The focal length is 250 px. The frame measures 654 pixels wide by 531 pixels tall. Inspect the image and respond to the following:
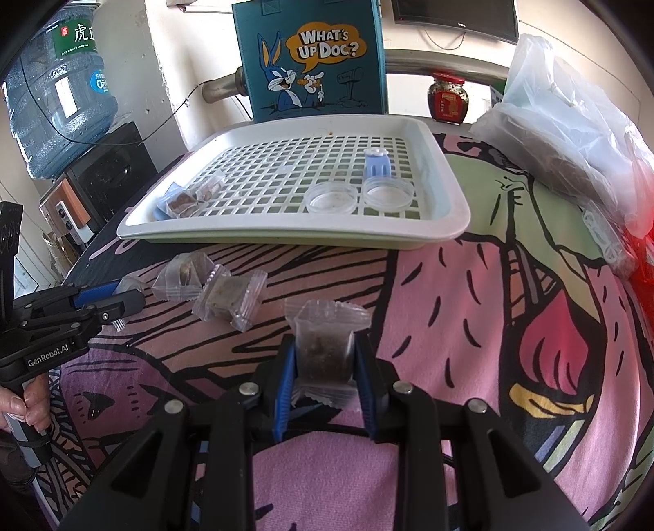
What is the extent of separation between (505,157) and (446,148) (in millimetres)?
97

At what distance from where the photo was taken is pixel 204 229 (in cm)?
15.6

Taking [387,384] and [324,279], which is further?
[324,279]

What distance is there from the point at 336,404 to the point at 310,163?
0.23 m

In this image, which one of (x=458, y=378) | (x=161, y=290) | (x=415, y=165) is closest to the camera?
(x=458, y=378)

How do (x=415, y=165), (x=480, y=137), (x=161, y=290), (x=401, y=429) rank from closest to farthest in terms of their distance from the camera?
(x=401, y=429)
(x=161, y=290)
(x=415, y=165)
(x=480, y=137)

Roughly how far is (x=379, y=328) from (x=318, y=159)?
0.671ft

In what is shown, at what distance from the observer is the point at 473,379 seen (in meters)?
0.10

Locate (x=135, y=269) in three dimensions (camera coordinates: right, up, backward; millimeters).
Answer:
(-189, 6, -200)

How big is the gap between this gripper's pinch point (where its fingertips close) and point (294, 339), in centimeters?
2.4

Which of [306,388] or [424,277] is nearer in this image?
[306,388]

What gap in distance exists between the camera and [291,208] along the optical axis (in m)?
0.20

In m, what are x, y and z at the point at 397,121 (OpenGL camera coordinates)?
(0.098, 0.206, -0.279)

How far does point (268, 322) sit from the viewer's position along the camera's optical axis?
14.6 centimetres

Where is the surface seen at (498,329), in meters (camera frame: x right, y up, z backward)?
(0.102, -0.031, -0.119)

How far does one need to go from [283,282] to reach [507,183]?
0.26 m

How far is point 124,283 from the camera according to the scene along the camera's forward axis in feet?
0.52

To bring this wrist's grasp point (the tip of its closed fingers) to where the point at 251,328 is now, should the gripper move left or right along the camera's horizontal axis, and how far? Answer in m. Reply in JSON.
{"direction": "left", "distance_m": 0.045}

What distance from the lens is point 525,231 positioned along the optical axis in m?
0.16

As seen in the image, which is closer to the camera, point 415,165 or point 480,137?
point 415,165

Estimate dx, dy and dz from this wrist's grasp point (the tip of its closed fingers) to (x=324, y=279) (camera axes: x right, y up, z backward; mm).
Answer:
(-1, 34, -32)

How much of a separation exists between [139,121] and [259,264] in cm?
58.9

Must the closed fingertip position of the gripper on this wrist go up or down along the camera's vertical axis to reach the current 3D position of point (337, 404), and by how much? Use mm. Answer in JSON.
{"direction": "down", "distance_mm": 25}

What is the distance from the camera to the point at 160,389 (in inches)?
4.74

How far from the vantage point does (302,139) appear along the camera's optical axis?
311 mm

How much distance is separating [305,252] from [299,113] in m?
0.37

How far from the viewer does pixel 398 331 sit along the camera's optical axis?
0.13m
